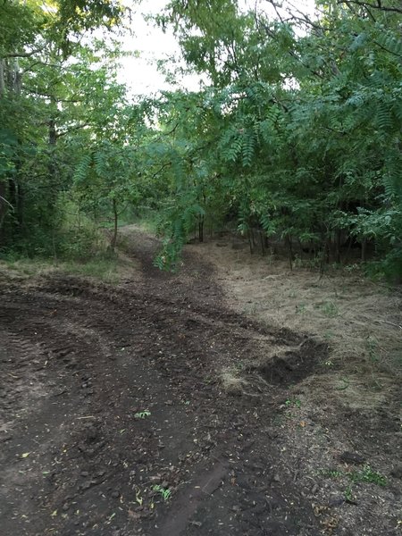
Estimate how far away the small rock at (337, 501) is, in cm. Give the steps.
Opposite edges: (328, 501), (344, 501)
True size: about 11.8 cm
Size in the image = 344 - 328 = 16 px
Focal length: about 380 px
Depth = focal length * true size / size in the image = 380 * 11.8 / 16 = 280.2 cm
